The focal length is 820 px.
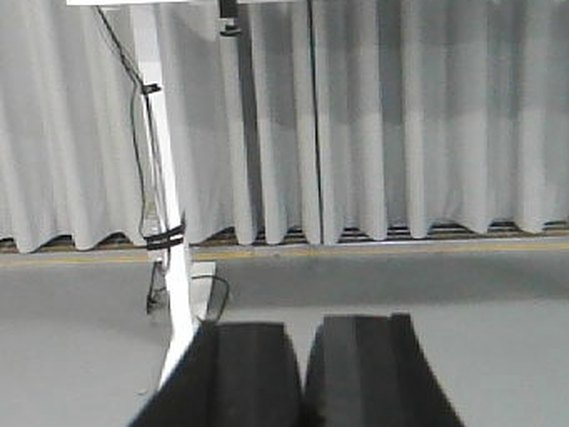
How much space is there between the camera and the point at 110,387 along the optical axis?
1.709 m

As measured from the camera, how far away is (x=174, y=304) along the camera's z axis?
177.2 cm

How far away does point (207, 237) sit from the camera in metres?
2.273

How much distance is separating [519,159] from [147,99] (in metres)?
1.037

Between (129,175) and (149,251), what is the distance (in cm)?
54.3

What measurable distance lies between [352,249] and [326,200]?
15.3 centimetres

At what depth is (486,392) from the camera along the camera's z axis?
63.80 inches

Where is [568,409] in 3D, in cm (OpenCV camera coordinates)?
(53.0, 36.5, 155.9)

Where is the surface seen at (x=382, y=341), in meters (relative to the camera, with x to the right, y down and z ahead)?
(0.013, 0.017, 0.110)

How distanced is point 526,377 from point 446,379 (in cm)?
16.8

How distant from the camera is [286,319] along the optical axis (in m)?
1.912

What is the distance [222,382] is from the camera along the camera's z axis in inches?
4.04

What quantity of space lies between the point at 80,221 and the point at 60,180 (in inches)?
4.68

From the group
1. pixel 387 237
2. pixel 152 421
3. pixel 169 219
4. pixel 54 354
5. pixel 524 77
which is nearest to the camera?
pixel 152 421

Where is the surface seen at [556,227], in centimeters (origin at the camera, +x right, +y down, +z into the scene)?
(73.5, 3.8, 222.1)

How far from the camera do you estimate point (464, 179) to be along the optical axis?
2151 millimetres

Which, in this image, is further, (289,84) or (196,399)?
(289,84)

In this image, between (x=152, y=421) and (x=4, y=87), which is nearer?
(x=152, y=421)

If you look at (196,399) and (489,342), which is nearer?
(196,399)

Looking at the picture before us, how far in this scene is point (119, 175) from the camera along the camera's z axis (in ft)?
7.255

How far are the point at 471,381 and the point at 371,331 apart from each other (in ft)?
5.315

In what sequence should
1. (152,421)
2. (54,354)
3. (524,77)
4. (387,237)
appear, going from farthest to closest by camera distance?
1. (387,237)
2. (524,77)
3. (54,354)
4. (152,421)

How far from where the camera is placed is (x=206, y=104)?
2105mm
